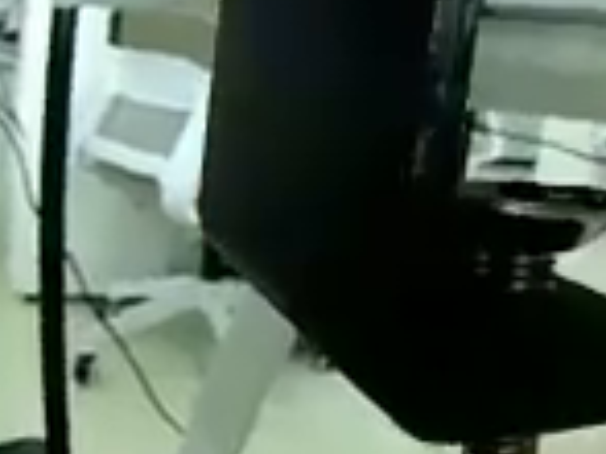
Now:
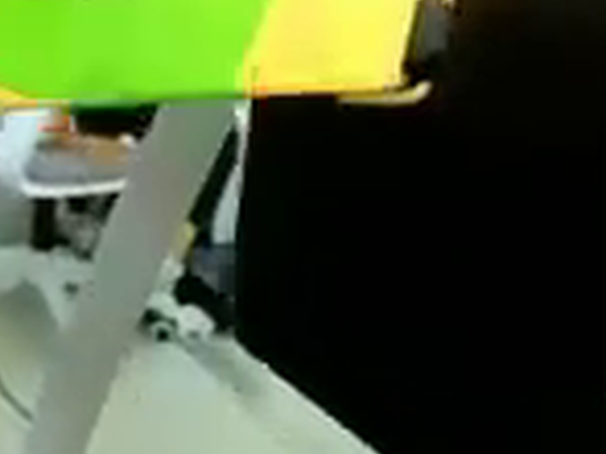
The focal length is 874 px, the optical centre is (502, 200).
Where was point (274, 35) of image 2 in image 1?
moved
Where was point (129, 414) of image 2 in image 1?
[282, 434]
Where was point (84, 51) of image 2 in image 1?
moved
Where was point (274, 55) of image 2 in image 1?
moved
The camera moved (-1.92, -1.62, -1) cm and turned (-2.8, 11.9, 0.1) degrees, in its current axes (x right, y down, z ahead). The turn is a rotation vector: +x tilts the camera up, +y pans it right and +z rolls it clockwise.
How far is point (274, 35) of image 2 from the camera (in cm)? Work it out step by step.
In image 1: it moved, so can't triangulate
Depth by eye ≈ 5.5 cm
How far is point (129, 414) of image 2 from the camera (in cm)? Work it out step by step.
In image 1: (282, 434)
Lens distortion: too large to triangulate
Depth by eye ≈ 142.7 cm
